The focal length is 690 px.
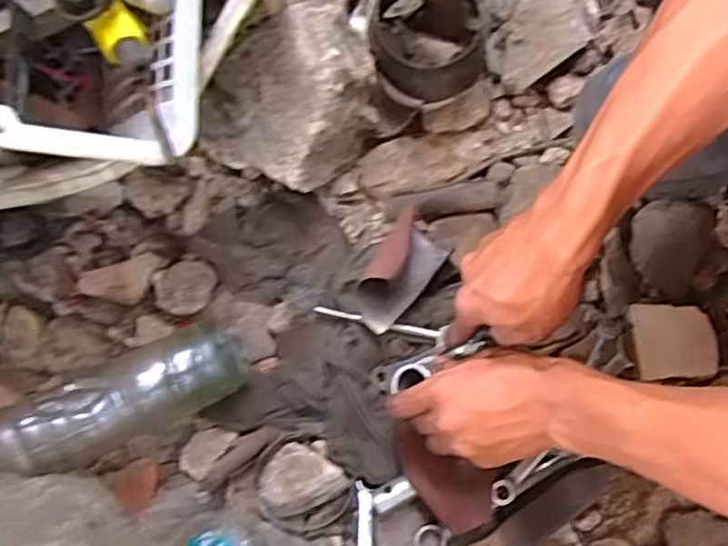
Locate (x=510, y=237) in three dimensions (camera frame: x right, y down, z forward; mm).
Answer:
(91, -21, 419)

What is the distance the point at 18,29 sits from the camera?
0.471 meters

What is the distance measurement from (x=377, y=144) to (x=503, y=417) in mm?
318

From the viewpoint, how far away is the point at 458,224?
61.5 centimetres

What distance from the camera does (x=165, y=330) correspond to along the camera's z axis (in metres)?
0.627

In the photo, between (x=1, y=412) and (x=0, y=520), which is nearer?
(x=0, y=520)

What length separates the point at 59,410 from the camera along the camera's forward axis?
0.522 meters

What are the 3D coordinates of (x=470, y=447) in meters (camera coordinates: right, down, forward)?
(0.071, 0.116, 0.444)

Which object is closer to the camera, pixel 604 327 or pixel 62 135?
pixel 62 135

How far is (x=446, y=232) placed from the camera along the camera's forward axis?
2.028 feet

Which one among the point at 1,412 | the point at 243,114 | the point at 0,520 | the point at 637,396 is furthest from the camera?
the point at 243,114

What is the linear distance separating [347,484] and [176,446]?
0.497ft

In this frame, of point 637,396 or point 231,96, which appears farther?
point 231,96

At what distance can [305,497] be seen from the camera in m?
0.563

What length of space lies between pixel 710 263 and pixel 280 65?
0.402m

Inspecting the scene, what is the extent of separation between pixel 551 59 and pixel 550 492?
38.1 centimetres

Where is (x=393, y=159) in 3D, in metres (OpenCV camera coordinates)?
(0.030, -0.102, 0.649)

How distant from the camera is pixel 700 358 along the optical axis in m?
0.539

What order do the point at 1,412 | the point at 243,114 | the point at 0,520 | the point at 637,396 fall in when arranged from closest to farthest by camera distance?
the point at 637,396
the point at 0,520
the point at 1,412
the point at 243,114

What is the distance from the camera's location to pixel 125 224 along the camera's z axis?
2.180 ft

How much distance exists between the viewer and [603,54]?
2.073 feet

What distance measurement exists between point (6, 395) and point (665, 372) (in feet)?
1.834

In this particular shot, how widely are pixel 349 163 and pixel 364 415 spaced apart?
0.235 m
